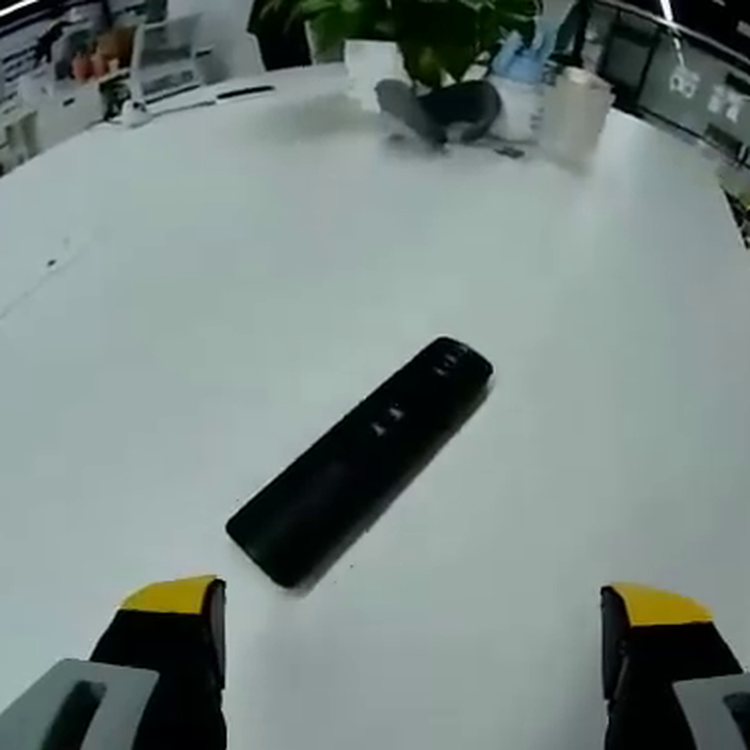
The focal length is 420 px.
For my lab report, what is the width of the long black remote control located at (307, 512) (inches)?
1.5
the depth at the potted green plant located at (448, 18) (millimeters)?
386
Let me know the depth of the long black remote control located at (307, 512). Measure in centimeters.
15.8
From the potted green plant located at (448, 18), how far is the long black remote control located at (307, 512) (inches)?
21.9
